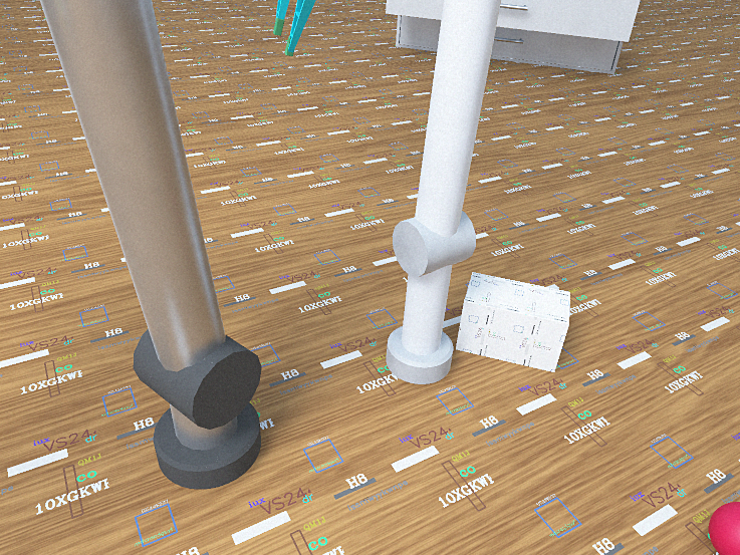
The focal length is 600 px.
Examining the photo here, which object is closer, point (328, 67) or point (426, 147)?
point (426, 147)

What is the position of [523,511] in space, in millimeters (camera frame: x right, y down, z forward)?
(150, 228, 581)

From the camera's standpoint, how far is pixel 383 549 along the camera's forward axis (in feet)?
1.778

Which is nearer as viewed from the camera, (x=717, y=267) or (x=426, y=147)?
(x=426, y=147)

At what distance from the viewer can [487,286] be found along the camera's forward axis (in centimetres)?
75.4

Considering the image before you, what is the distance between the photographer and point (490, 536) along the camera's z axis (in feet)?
1.828

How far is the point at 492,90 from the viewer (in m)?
1.689

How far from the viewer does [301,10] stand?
0.728 m

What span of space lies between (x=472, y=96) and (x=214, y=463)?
1.357 ft

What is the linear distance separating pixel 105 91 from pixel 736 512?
1.992 ft

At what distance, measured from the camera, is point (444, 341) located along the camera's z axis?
72.9 centimetres

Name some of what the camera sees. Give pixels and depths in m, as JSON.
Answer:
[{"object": "box", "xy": [514, 321], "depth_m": 0.720}]

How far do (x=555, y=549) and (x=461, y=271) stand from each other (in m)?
0.455

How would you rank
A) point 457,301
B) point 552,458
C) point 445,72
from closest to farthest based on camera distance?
point 445,72 < point 552,458 < point 457,301

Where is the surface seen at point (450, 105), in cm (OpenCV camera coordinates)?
(7.2, -15.3, 53.3)

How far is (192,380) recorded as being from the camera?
509mm

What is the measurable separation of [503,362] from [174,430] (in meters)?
0.399

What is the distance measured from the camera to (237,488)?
1.927 ft
